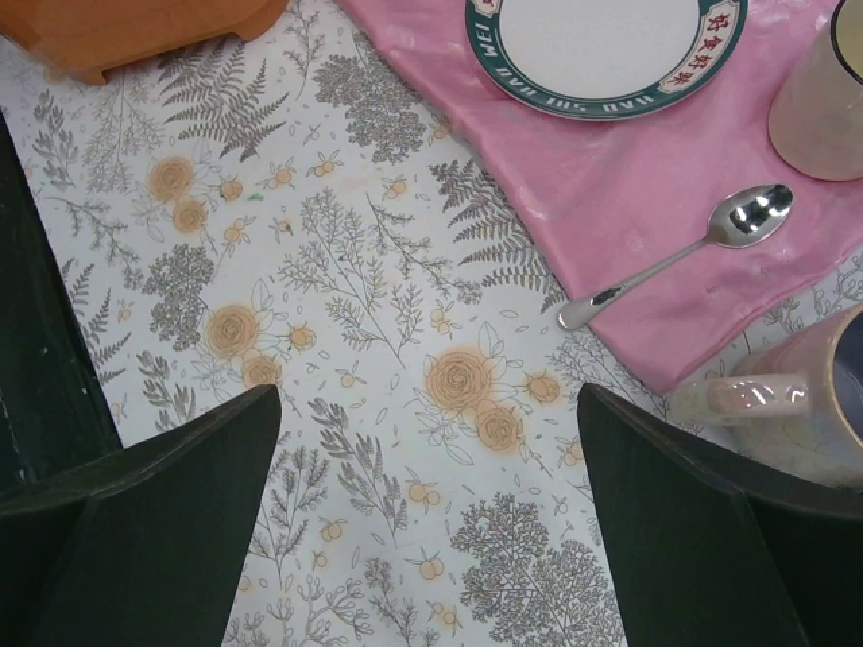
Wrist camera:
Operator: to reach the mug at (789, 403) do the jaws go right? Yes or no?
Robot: yes
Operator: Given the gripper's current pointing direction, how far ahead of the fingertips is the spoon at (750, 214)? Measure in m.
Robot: 0.192 metres
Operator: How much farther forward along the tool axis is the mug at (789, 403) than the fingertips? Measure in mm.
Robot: 44 millimetres
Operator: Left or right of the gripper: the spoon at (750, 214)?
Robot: right
